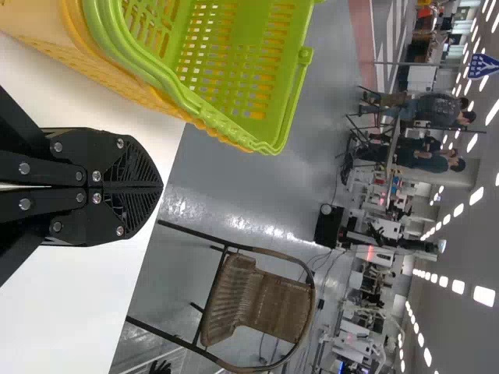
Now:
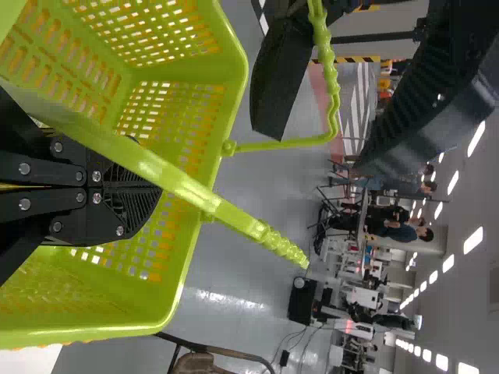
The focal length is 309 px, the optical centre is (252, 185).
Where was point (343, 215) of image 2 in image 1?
[371, 145]
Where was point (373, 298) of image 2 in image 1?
[395, 229]
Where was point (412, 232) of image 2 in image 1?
[444, 162]
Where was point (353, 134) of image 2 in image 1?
[386, 58]
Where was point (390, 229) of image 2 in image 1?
[420, 159]
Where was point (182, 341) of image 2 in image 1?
[230, 243]
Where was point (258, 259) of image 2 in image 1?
[288, 184]
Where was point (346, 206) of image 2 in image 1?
[374, 136]
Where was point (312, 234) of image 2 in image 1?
[339, 163]
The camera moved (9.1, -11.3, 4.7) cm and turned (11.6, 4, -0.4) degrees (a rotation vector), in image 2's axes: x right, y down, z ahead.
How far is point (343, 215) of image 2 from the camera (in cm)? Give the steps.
Match in image 1: (371, 145)
Lens distortion: small
Without the rotation = (371, 145) rotated by (-11.6, -4, 0.4) degrees = (346, 209)
Shift in y = 209 - 215 = -6 px, too small to triangulate
Depth by eye ≈ 549.0 cm
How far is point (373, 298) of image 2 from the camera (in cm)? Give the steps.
Match in image 1: (395, 229)
Lens distortion: small
Without the rotation = (395, 229) rotated by (-11.6, -4, 0.4) degrees = (375, 294)
Shift in y = 294 - 298 = -4 px, too small to triangulate
Depth by eye ≈ 830.5 cm
